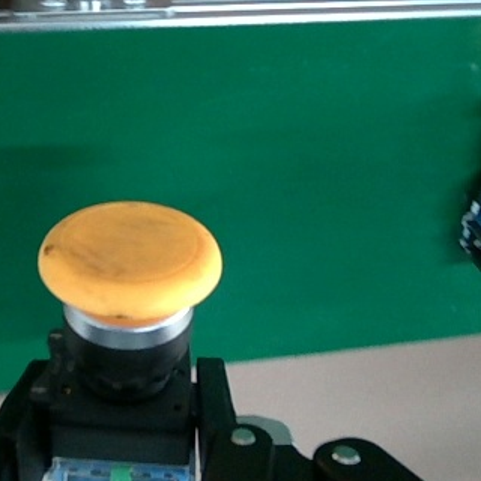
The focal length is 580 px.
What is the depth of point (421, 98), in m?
0.201
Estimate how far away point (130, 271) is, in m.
0.114
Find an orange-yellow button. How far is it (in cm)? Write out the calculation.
Location: (130, 262)
Edge pixels: (45, 284), (214, 239)
Apparent size = sqrt((214 - 45)^2 + (284 - 239)^2) = 175 px
True size: about 3.7 cm
Depth = focal length * true size / apparent size = 580 * 3.7 / 175 = 12.3 cm
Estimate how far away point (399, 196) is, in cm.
22.0
